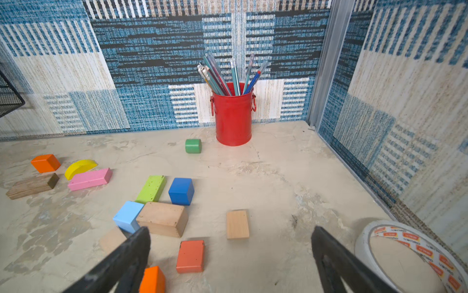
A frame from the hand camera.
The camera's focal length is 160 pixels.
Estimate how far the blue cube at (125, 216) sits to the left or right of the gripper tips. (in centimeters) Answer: 14.6 to the left
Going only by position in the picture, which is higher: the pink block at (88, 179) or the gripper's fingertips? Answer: the pink block at (88, 179)
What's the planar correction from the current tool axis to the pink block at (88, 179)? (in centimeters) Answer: 26.6 to the left and 10.1 down
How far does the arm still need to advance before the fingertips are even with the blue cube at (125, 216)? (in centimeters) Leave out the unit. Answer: 9.7
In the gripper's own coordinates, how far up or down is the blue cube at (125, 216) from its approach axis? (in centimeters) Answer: 9.3 down
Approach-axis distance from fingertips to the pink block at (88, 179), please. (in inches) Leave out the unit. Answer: 7.1
